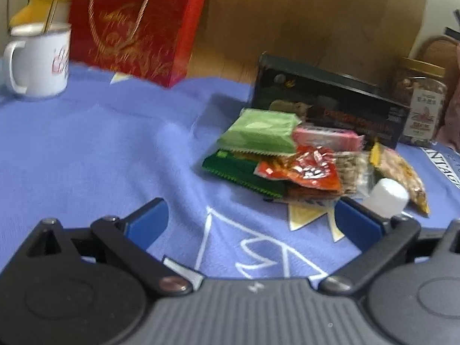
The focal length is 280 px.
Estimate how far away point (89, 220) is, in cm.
15.4
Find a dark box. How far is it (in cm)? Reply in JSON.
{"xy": [326, 99], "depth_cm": 31.3}
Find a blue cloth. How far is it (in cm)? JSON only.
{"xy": [102, 148], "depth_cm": 22.5}
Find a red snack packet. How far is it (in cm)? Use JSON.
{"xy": [311, 168], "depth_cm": 23.8}
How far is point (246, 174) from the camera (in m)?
0.229
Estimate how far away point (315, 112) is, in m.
0.319
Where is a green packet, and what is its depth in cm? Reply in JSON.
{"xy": [230, 166], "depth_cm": 23.2}
